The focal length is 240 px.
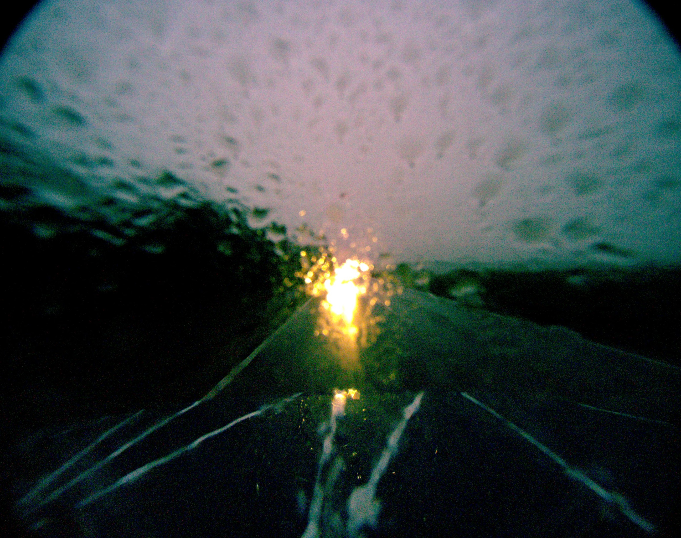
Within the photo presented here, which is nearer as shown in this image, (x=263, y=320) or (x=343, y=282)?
(x=263, y=320)

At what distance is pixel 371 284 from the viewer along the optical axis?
24171 millimetres

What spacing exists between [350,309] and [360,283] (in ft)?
53.5

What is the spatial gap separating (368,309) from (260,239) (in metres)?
16.6

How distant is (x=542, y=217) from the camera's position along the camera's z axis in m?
1.86

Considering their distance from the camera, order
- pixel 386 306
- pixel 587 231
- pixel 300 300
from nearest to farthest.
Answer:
pixel 587 231 < pixel 386 306 < pixel 300 300

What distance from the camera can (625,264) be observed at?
4.92 ft

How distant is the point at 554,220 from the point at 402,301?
10.5 metres

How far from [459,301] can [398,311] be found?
498 cm

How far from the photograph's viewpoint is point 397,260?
260 cm

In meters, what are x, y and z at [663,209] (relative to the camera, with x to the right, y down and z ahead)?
(1.96, -0.38, 1.46)

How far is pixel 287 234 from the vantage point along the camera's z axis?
115 ft

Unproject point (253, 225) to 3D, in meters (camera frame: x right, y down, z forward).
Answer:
(-6.93, -3.61, 18.66)

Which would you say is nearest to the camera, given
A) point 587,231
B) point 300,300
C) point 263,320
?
point 587,231

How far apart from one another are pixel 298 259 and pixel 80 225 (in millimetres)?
32344

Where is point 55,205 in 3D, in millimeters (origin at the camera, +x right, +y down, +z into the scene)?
(-10122, -2341, 8454)

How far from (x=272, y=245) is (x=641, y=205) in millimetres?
28795

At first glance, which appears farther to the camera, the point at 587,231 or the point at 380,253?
the point at 380,253

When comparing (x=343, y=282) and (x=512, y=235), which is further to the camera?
(x=343, y=282)

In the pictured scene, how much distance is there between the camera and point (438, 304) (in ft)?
37.1

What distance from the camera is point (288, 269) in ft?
109

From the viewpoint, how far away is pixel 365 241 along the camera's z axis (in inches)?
102

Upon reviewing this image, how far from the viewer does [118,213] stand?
8.98 meters
